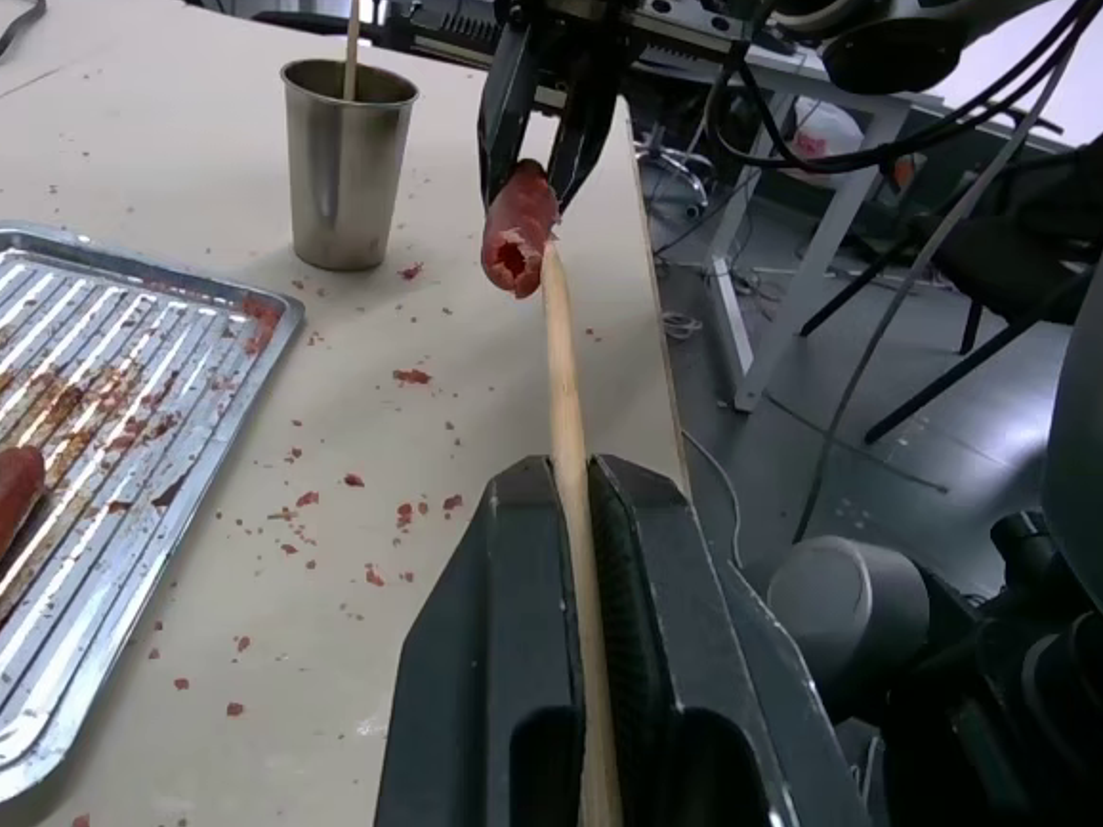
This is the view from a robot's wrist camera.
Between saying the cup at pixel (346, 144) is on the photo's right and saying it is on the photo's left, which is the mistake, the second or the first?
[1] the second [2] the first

2

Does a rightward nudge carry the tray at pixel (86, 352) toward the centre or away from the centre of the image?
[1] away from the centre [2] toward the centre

2

